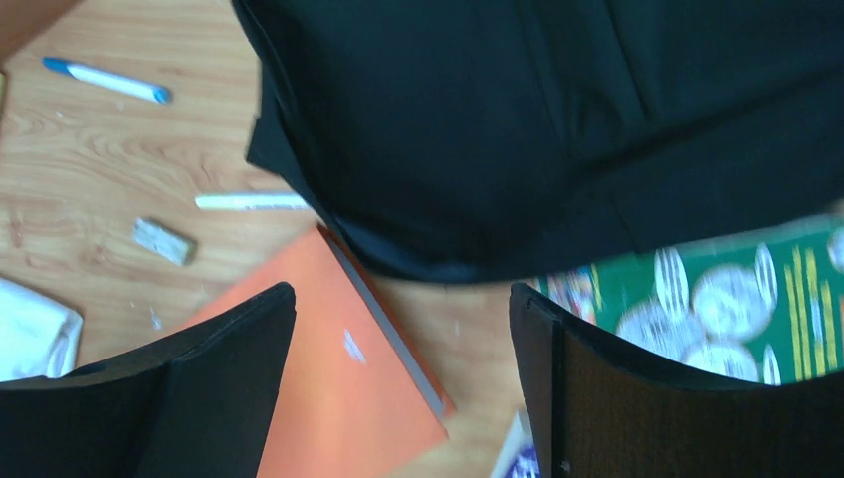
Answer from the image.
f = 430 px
(1) So how far away from us is the eraser located at (165, 242) in this picture?
Solution: roughly 0.355 m
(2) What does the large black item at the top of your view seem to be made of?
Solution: It seems to be made of fabric.
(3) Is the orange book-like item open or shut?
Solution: The orange book-like item is shut.
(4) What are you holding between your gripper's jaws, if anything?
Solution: Nothing
(5) sideways move needed to align with the eraser located at (165, 242)?
Solution: 0.205 m left
